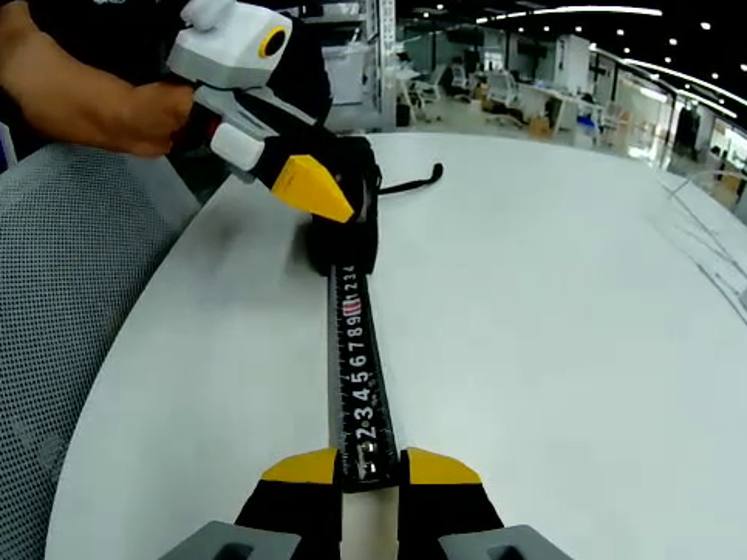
- More than 1 centimetre wide: is that true of the tape measure?
- yep
